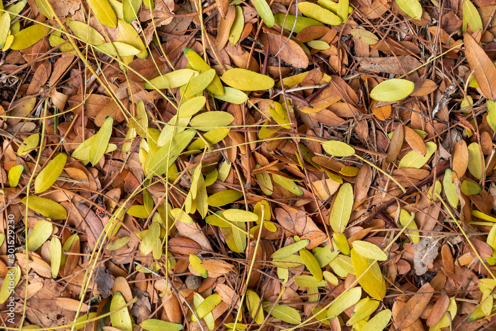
what depth is the orange-brown leaf seen at (395, 144) at
Use millimeters.
270
Less than 100 mm from the camera: is that where the yellow leaf seen at (247, 80) is?
No
Report the depth value at the dark brown stick seen at (406, 193). Use millimeters.
274
